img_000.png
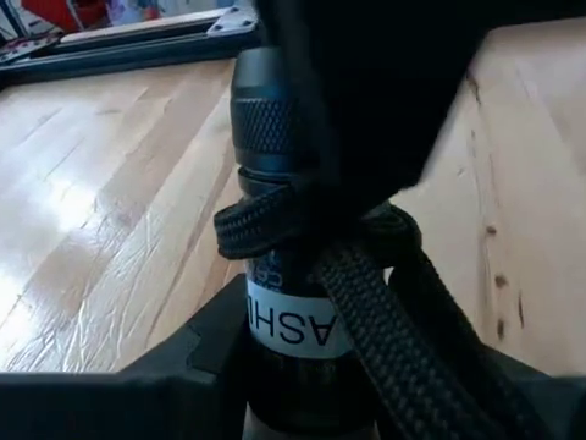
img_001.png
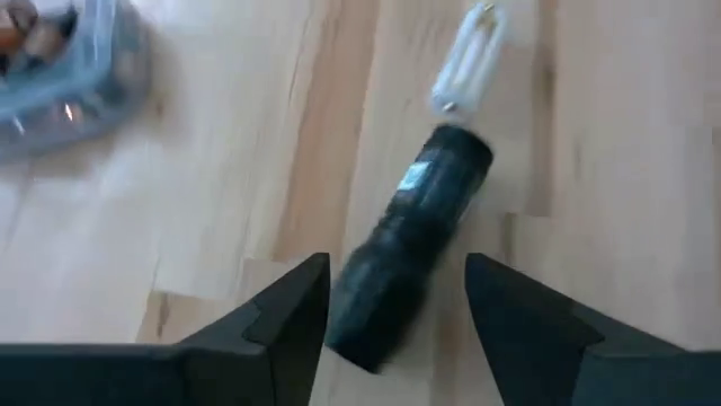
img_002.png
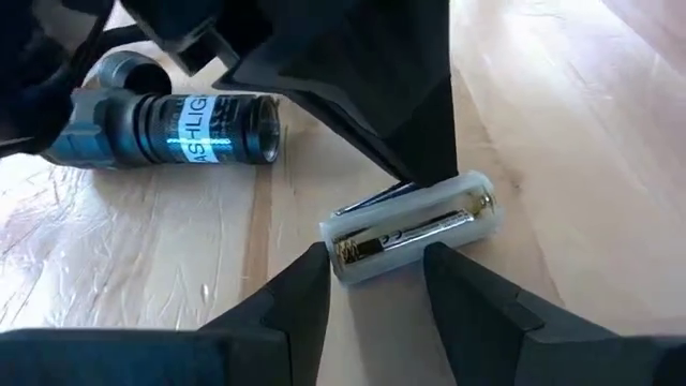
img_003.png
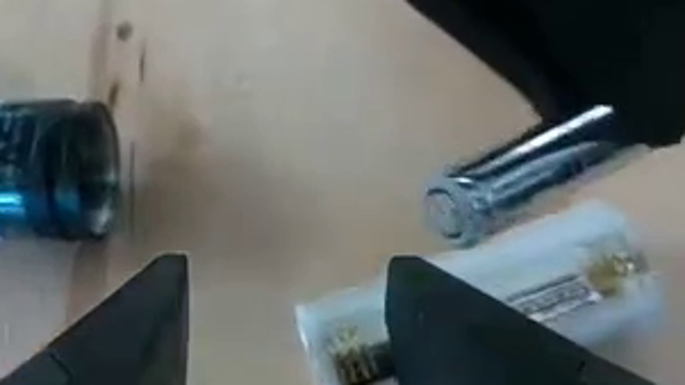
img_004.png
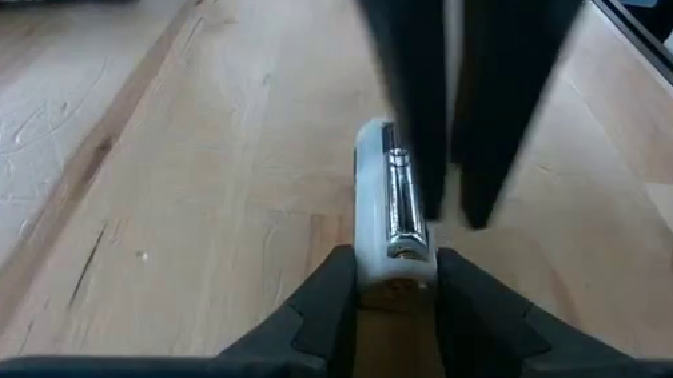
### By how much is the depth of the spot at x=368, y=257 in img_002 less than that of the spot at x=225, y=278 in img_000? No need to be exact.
3 inches

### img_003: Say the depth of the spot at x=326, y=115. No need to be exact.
6 inches

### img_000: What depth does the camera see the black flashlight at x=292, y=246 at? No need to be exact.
3 inches

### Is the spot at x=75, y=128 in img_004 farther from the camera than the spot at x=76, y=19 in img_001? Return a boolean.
false

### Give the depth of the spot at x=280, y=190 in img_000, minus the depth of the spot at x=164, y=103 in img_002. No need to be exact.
-3 inches

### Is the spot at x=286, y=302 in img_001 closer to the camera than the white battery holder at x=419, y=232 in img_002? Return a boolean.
true

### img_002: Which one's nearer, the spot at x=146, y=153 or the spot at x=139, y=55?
the spot at x=146, y=153

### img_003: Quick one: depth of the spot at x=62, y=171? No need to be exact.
5 inches

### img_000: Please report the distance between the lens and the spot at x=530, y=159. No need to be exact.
8 inches

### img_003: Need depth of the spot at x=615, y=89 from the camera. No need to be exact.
4 inches

